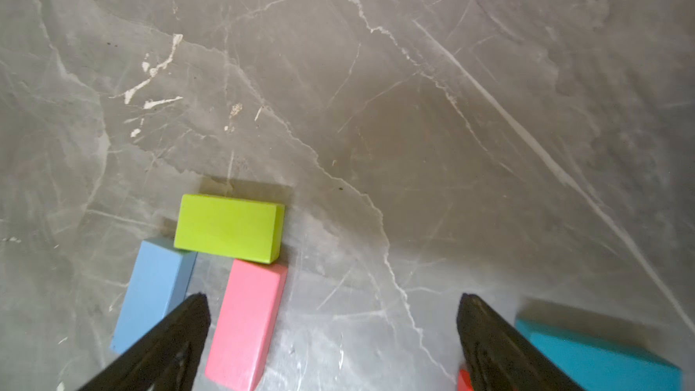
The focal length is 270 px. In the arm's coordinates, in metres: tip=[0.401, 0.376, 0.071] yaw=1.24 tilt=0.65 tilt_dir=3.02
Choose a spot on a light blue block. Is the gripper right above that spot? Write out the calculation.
Light blue block: at (164, 265)
Where the gripper would land: (345, 271)
Gap right in the picture ≈ -0.103 m
Gap up in the picture ≈ 0.003 m
Picture right, in the arm's axes = (cos(yaw), sin(yaw)) = (cos(1.24), sin(1.24)) = (0.325, 0.946)
Picture up, in the arm's axes = (-sin(yaw), cos(yaw)) = (-0.946, 0.325)
Move = gap right × picture right + gap up × picture up = -0.103 × (0.325, 0.946) + 0.003 × (-0.946, 0.325) = (-0.036, -0.096) m
Target = tip + move = (0.401, 0.376) + (-0.036, -0.096) = (0.365, 0.280) m
Length of the move = √((-0.036)² + (-0.096)²) = 0.103 m
Lined up (within 0.02 m)? 0.103 ≥ 0.02, so no
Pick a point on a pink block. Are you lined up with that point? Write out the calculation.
Pink block: at (234, 368)
Where the gripper would land: (345, 271)
Gap right in the picture ≈ -0.058 m
Gap up in the picture ≈ -0.045 m
Picture right, in the arm's axes = (cos(yaw), sin(yaw)) = (cos(1.24), sin(1.24)) = (0.325, 0.946)
Picture up, in the arm's axes = (-sin(yaw), cos(yaw)) = (-0.946, 0.325)
Move = gap right × picture right + gap up × picture up = -0.058 × (0.325, 0.946) + (-0.045) × (-0.946, 0.325) = (0.024, -0.069) m
Target = tip + move = (0.401, 0.376) + (0.024, -0.069) = (0.425, 0.307) m
Length of the move = √(0.024² + (-0.069)²) = 0.073 m
Lined up (within 0.02 m)? 0.073 ≥ 0.02, so no
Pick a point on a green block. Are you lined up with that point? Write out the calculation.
Green block: at (231, 227)
Where the gripper would land: (345, 271)
Gap right in the picture ≈ -0.063 m
Gap up in the picture ≈ 0.023 m
Picture right, in the arm's axes = (cos(yaw), sin(yaw)) = (cos(1.24), sin(1.24)) = (0.325, 0.946)
Picture up, in the arm's axes = (-sin(yaw), cos(yaw)) = (-0.946, 0.325)
Move = gap right × picture right + gap up × picture up = -0.063 × (0.325, 0.946) + 0.023 × (-0.946, 0.325) = (-0.042, -0.052) m
Target = tip + move = (0.401, 0.376) + (-0.042, -0.052) = (0.359, 0.324) m
Length of the move = √((-0.042)² + (-0.052)²) = 0.067 m
Lined up (within 0.02 m)? 0.067 ≥ 0.02, so no
